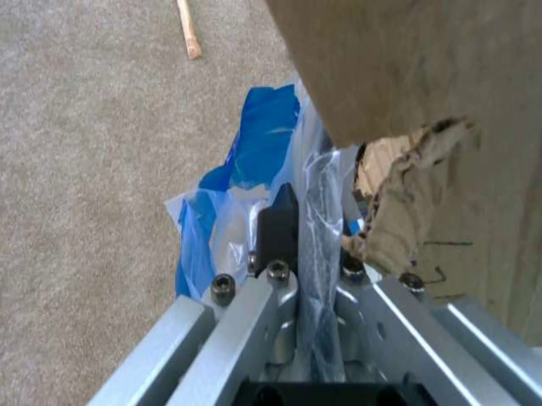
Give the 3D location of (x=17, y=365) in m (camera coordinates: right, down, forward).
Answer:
(-0.289, 0.138, 0.309)

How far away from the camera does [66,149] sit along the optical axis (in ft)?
1.306

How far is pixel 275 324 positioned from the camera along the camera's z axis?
9.1cm

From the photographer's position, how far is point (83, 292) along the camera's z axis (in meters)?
0.347

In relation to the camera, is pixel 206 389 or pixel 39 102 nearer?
pixel 206 389

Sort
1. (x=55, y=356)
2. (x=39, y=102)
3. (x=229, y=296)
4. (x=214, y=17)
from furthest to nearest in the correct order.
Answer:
(x=214, y=17), (x=39, y=102), (x=55, y=356), (x=229, y=296)

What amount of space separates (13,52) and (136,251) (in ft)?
1.041

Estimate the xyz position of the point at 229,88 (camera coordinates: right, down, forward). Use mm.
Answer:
(-76, -159, 504)

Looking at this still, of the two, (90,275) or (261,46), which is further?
(261,46)

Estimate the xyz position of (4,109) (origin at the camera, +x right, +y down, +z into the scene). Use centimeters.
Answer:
(-38.8, -10.3, 39.5)

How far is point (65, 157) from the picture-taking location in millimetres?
394

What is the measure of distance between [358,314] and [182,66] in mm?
493

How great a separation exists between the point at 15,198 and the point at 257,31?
458mm

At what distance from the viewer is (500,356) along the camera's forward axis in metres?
0.067

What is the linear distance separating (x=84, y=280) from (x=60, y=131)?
0.179 metres

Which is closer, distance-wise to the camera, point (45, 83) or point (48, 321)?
point (48, 321)

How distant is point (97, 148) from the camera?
0.410m

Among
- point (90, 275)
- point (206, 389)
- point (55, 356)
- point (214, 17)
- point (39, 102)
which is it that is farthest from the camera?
point (214, 17)

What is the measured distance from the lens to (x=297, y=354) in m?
0.103

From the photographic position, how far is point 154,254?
15.10 inches

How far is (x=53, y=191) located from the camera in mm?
376

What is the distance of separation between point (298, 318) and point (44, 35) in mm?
568
